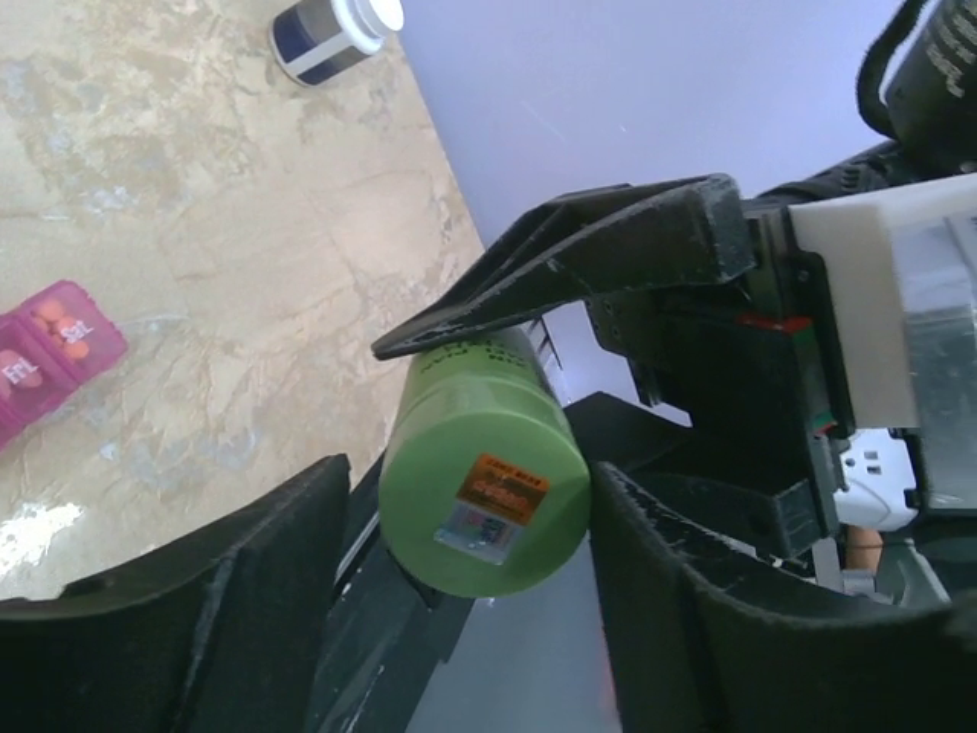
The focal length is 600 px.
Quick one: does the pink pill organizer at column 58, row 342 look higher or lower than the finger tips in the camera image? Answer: higher
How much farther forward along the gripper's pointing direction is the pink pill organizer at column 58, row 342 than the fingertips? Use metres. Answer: 0.096 m
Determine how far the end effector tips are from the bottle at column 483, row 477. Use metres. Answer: 0.016 m
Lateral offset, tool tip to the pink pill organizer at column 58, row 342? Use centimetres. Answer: left 17.8 cm
